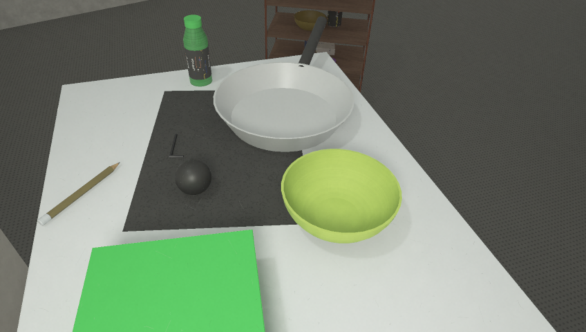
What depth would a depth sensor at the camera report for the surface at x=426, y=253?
0.510 metres
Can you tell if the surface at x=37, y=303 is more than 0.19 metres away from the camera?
yes
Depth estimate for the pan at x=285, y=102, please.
0.750 metres
